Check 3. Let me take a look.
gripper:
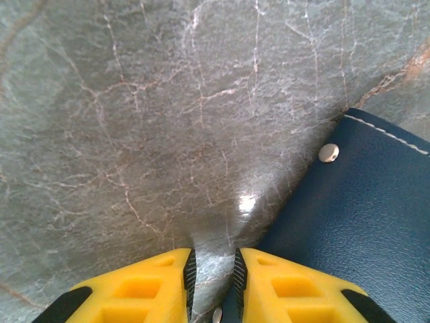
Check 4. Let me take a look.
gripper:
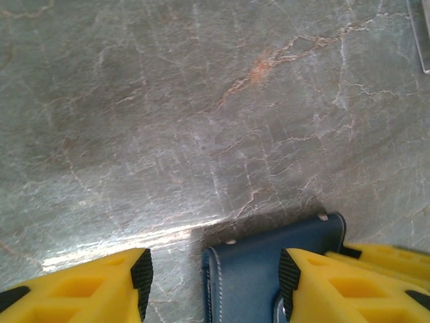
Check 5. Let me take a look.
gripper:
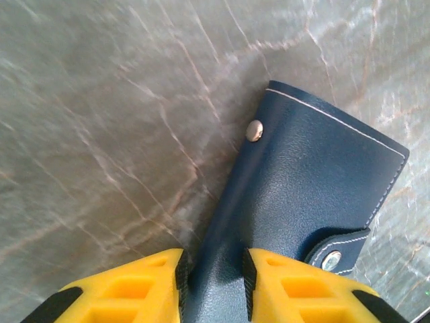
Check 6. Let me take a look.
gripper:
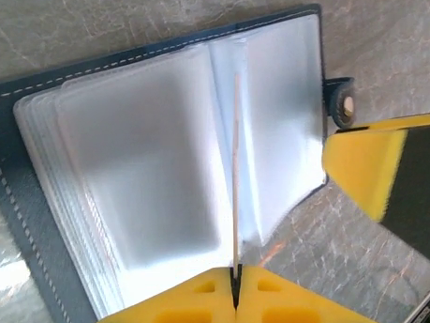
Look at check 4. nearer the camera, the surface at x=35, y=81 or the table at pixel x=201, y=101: The surface at x=35, y=81.
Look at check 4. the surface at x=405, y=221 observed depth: 25 cm.
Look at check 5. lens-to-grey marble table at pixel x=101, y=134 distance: 7 cm.
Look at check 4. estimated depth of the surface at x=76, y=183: 12 cm.
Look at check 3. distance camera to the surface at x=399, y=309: 8 cm.
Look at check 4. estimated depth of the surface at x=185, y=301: 17 cm.
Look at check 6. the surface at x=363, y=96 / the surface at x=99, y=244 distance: 19 cm.
